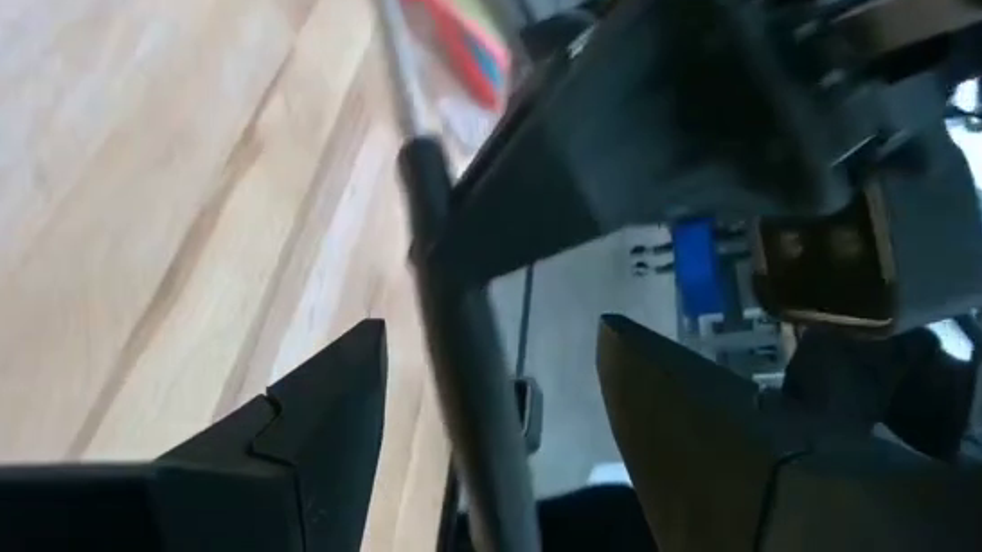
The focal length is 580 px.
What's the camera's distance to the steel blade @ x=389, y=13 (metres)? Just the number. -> 0.429
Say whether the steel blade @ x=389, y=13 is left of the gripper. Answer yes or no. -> yes
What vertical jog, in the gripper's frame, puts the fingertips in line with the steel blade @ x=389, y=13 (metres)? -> up 0.062
